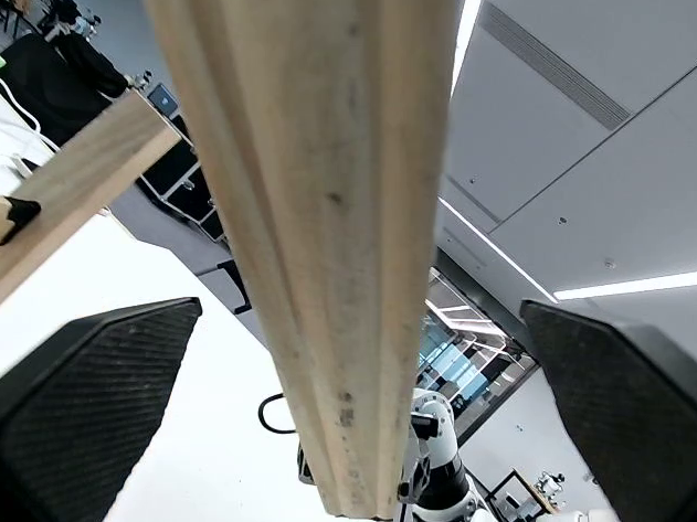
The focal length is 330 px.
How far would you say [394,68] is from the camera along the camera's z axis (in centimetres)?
4.2

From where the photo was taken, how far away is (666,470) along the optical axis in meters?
0.049

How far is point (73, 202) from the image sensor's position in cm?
20.5

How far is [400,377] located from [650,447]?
0.051 meters

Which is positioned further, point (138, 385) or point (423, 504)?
point (423, 504)

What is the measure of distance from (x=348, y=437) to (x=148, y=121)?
0.224 m

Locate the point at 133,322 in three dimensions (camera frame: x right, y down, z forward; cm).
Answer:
(-4.0, 1.2, 6.3)

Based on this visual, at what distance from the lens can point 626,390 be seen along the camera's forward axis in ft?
0.185

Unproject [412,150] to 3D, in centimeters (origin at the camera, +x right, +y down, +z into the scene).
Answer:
(0.9, -1.6, 4.8)

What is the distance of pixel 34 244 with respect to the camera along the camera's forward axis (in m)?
0.198

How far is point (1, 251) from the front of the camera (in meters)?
0.193

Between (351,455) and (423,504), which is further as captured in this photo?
(423,504)

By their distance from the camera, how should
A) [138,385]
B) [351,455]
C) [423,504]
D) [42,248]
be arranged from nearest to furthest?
[138,385] < [351,455] < [42,248] < [423,504]

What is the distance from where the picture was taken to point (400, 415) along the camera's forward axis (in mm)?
101

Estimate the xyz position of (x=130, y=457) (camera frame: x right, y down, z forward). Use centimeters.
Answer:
(-4.1, 3.7, 6.2)

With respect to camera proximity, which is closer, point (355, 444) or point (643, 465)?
point (643, 465)

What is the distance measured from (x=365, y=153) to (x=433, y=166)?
0.011m

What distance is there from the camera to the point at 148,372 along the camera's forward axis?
6.8cm

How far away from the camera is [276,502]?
0.368 metres

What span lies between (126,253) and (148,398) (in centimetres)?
65.0

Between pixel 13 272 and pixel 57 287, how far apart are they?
24.9 centimetres

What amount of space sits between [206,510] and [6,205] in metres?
0.283

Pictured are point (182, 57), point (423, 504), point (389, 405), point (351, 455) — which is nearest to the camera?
point (182, 57)
